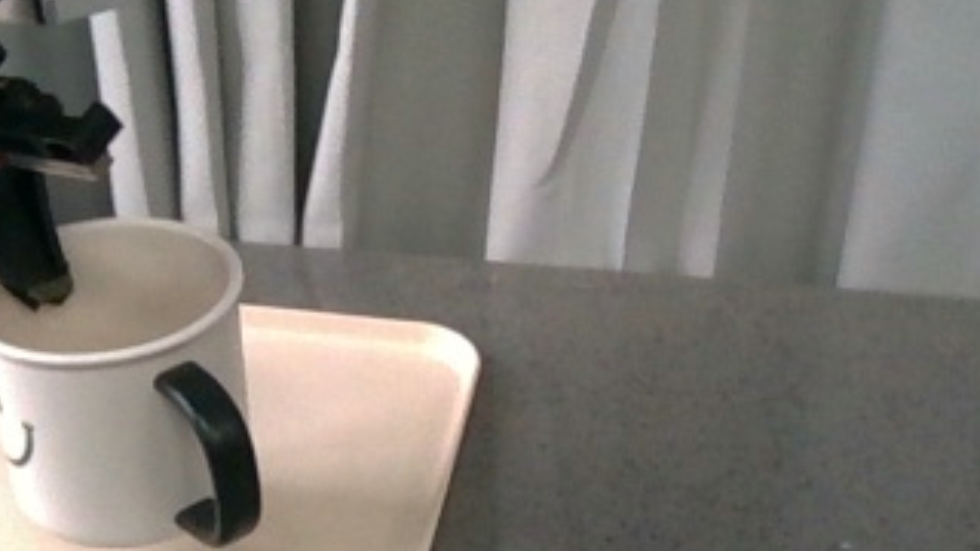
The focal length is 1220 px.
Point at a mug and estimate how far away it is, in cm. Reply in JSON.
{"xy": [111, 384], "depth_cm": 38.8}
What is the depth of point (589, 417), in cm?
55.0
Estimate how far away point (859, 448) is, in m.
0.53
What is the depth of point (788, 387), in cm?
57.2
